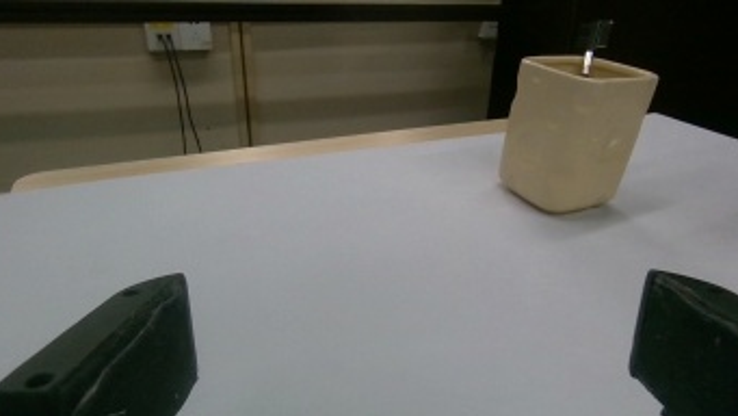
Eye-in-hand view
Operator: Determine the physical width of the cup. Measure in cm. Tell me briefly.
Robot: It measures about 9.7 cm.
